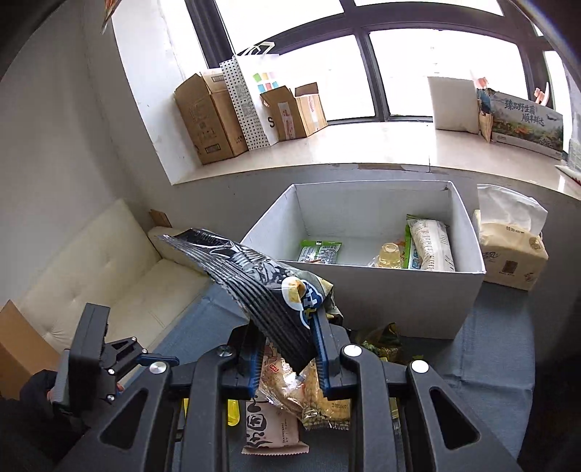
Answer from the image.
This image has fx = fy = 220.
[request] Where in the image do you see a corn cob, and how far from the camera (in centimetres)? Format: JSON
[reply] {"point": null, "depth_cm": null}
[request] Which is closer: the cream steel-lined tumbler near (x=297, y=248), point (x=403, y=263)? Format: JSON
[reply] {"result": null}
[request] Find a green packet. Give the pixel, then the depth in centimetres. Format: JSON
[reply] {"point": [320, 251], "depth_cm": 39.8}
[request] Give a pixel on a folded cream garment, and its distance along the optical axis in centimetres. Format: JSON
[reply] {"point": null, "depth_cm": null}
[request] How far does point (x=374, y=432) lie from the point of view of this shot in centimetres? Format: JSON
[reply] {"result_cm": 3.9}
[request] I need to know if point (x=120, y=259) is closer than 230 centimeters to the camera. Format: JSON
[reply] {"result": true}
